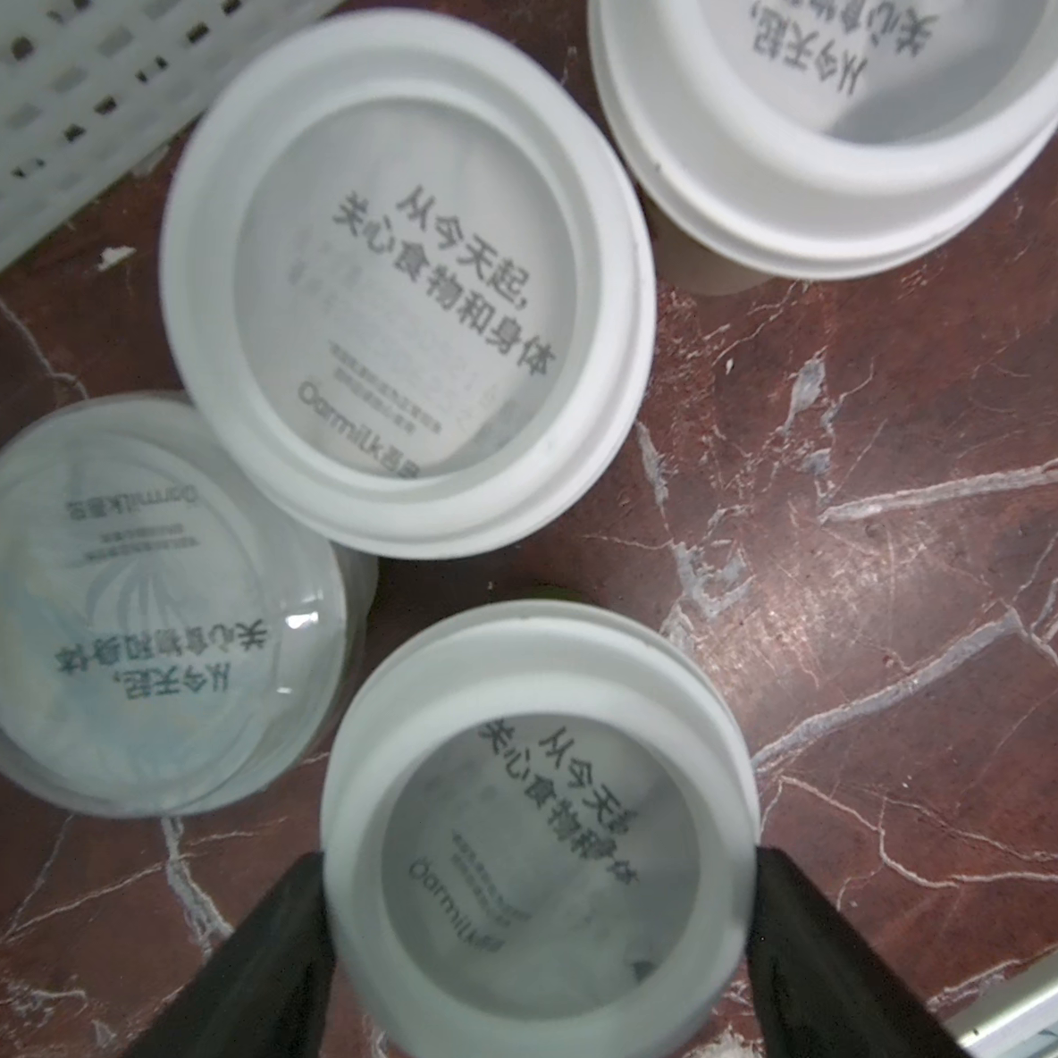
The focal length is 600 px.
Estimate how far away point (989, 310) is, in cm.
15.6
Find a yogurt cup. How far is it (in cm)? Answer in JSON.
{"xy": [410, 292], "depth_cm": 9.0}
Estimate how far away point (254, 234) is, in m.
0.09
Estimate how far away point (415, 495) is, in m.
0.09
